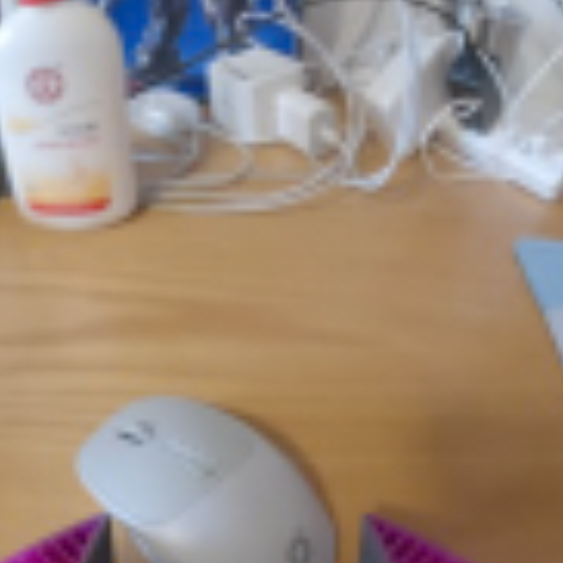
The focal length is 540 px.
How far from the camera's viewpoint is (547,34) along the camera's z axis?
1.696 feet

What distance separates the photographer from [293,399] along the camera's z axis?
264 millimetres

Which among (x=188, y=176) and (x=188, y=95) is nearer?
(x=188, y=176)

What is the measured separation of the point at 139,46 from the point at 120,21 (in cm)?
3.0

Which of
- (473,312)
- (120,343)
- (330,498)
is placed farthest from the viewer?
(473,312)

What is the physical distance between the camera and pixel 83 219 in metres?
0.346

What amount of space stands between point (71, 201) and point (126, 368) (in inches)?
5.18

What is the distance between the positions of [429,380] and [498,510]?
3.16 inches

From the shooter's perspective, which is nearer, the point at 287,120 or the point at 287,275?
the point at 287,275

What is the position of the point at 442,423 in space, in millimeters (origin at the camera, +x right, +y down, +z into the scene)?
(82, 70, 259)

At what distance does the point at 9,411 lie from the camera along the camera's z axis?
243 millimetres

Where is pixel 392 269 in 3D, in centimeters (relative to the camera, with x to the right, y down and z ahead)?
(7.2, -0.9, 34.4)

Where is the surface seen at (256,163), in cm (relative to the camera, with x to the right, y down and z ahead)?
(-1.9, -9.4, 42.6)

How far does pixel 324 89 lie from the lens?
535mm

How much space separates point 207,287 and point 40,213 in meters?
0.132

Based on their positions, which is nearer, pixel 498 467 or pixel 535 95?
pixel 498 467

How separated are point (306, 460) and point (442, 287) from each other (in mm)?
154

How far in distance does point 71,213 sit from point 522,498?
0.319 metres

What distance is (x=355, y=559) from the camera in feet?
0.666

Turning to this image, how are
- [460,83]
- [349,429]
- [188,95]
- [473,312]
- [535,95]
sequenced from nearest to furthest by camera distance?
[349,429] < [473,312] < [460,83] < [188,95] < [535,95]

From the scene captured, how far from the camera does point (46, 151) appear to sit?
31.1 cm

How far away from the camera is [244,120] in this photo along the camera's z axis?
0.440 m

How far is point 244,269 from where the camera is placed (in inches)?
13.11
